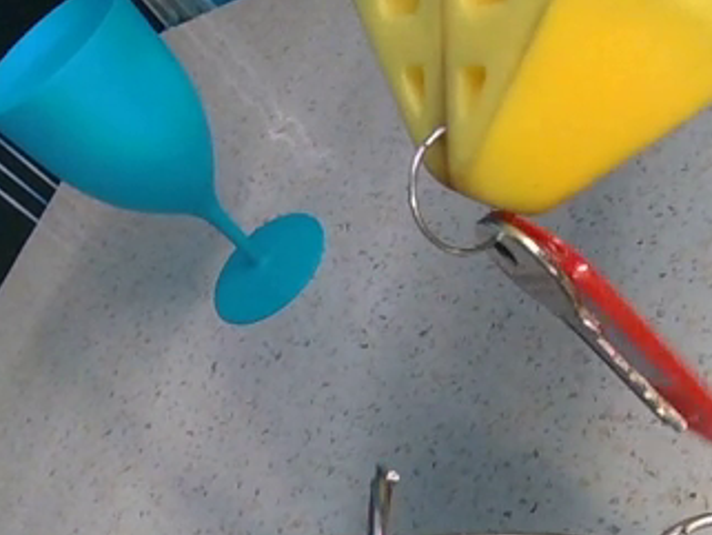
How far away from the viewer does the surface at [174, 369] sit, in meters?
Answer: The surface at [174, 369] sits 0.476 meters from the camera.
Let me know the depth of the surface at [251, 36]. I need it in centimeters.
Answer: From the viewpoint of this photo, the surface at [251, 36] is 69.5 centimeters away.
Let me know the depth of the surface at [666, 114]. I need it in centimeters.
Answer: From the lens, the surface at [666, 114] is about 10.2 centimeters away.
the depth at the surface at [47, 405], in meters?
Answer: The z-distance from the camera to the surface at [47, 405] is 0.527 meters.
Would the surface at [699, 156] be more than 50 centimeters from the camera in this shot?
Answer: no
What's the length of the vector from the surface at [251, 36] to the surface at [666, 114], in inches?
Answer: From the surface at [251, 36] to the surface at [666, 114] it is 24.7 inches.
